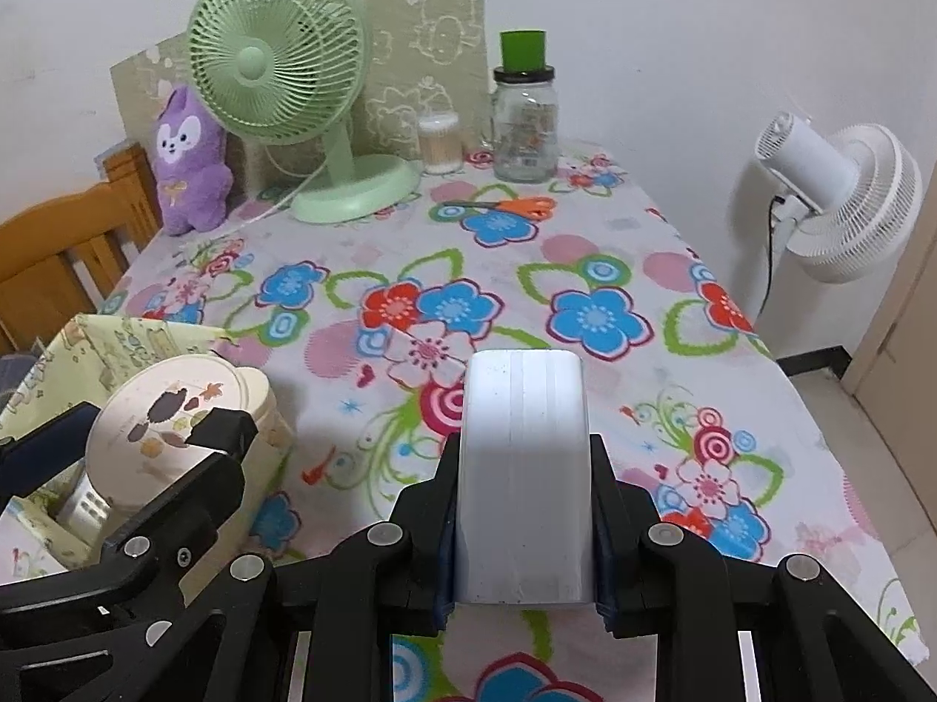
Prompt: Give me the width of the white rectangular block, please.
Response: Best guess: 0.027 meters.

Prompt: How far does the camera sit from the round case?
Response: The depth is 0.117 meters.

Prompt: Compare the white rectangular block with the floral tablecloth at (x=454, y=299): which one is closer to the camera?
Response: It looks like the white rectangular block is nearer.

